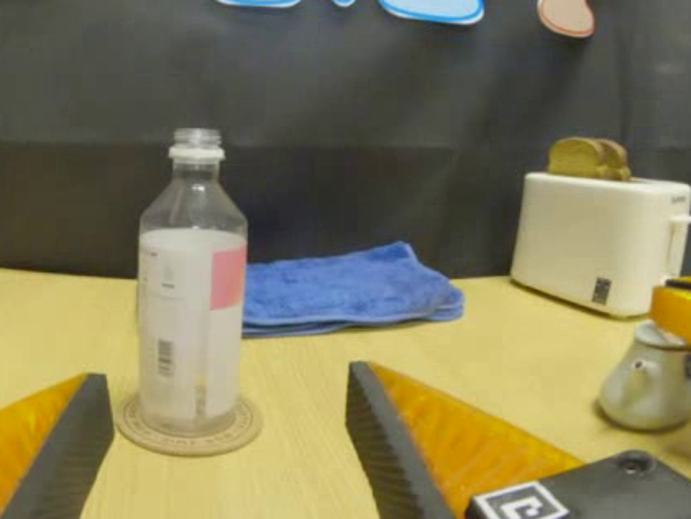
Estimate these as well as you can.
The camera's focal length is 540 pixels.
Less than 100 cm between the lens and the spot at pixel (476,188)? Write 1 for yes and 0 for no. 1
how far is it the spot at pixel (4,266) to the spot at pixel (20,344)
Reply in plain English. 25.0 cm or so.
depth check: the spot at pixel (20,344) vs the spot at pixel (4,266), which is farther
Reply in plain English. The spot at pixel (4,266) is farther.
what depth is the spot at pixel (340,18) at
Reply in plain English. 59.4 cm.
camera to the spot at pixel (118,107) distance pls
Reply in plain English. About 54.9 cm from the camera.
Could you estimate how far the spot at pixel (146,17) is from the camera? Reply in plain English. It's about 52.5 cm away.
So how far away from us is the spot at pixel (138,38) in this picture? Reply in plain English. Looks like 53.0 cm.
